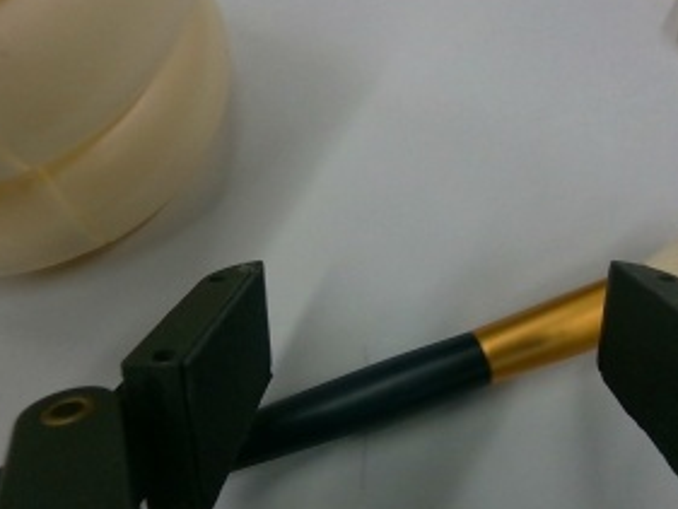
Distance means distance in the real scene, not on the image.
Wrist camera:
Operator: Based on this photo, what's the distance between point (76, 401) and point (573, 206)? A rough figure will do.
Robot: About 0.12 m
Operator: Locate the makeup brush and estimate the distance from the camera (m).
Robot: (512, 336), 0.11 m
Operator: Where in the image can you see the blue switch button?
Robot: This image doesn't seem to have a blue switch button in it.
